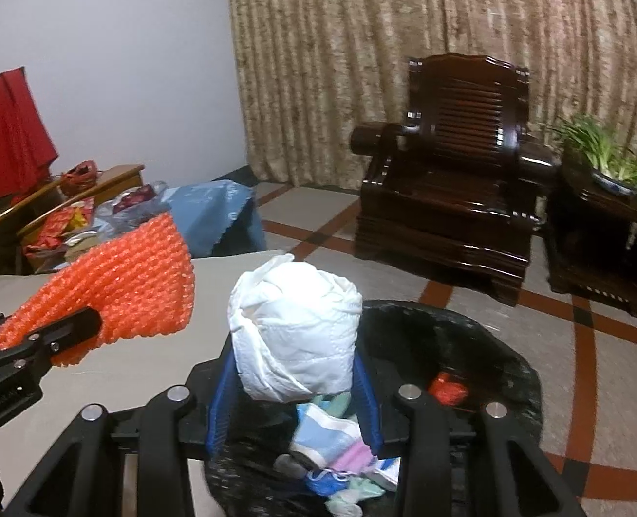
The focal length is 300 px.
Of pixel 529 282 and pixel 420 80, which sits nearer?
pixel 529 282

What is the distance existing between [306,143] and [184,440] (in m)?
2.404

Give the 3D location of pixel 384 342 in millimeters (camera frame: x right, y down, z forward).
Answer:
(91, 115, 396)

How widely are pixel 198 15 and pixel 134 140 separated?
123.3cm

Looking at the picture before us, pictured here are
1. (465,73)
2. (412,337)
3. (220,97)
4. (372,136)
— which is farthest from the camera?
(220,97)

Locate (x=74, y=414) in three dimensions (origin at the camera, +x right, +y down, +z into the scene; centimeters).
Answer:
(-34.1, 22.5, 27.3)

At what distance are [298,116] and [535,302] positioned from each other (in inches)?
80.27

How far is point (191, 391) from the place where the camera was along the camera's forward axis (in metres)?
0.075

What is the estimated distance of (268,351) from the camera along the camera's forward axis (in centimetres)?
9.8

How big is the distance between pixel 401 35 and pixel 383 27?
0.142m

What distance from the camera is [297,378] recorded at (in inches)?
3.88

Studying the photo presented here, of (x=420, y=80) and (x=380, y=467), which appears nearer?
(x=380, y=467)

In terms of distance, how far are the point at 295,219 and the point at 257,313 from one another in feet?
6.008

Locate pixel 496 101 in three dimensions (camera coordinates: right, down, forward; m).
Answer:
(0.969, -0.826, 1.223)

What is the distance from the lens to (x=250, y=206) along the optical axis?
1.143 metres

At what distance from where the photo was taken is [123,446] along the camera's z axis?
5.7cm

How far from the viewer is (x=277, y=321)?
0.097 meters

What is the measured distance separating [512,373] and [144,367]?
18.71 inches

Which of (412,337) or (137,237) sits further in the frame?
(412,337)

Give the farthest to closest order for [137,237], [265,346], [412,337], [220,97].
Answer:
[220,97], [412,337], [137,237], [265,346]

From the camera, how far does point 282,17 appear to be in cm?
173.7

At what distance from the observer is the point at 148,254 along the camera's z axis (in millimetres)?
168

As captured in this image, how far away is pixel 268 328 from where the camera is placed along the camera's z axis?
9.8cm
